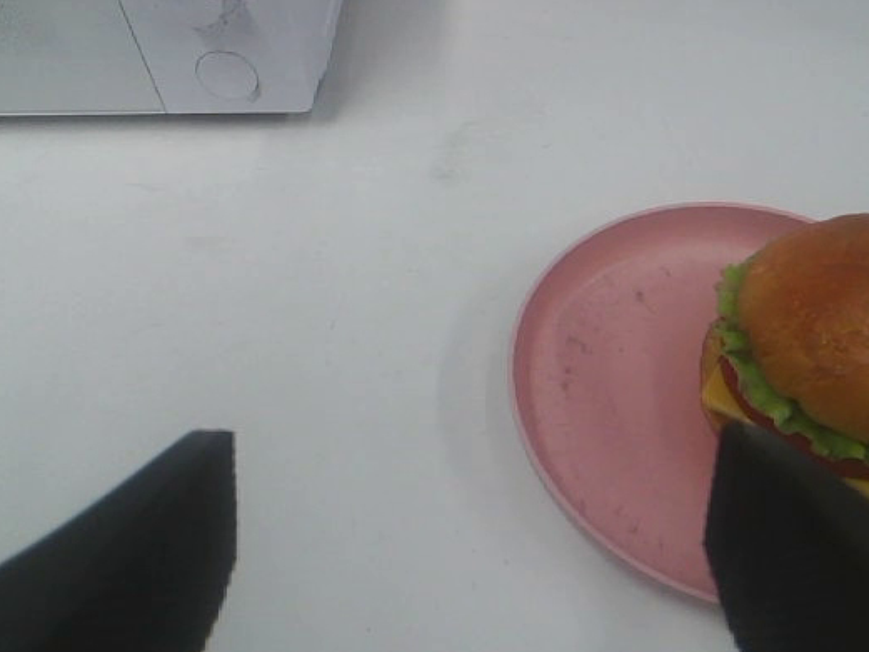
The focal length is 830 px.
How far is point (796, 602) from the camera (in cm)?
9.5
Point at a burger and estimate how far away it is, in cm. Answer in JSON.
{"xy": [856, 341], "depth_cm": 30.0}
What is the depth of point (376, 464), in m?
0.385
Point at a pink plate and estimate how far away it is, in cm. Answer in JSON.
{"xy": [611, 327], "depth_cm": 42.0}
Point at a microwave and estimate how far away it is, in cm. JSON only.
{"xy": [80, 7], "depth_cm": 47.2}
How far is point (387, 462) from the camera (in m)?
0.385
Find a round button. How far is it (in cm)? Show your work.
Location: (226, 74)
Opposite edges: (197, 75), (257, 75)
Size in pixels = 257 - 197 = 60 px
Physical size ≈ 3.7 cm
Depth = focal length · physical size / size in pixels = 830 · 3.7 / 60 = 51.2 cm
